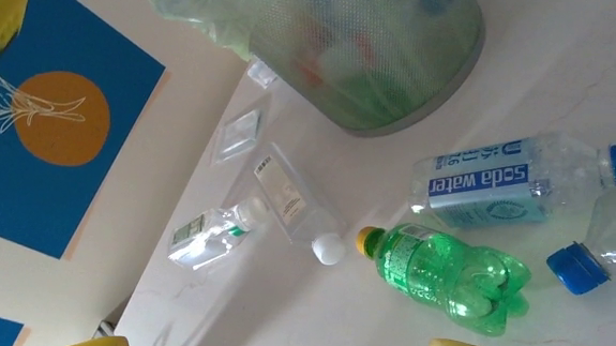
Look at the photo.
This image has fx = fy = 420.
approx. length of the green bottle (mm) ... 144
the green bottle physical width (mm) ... 55
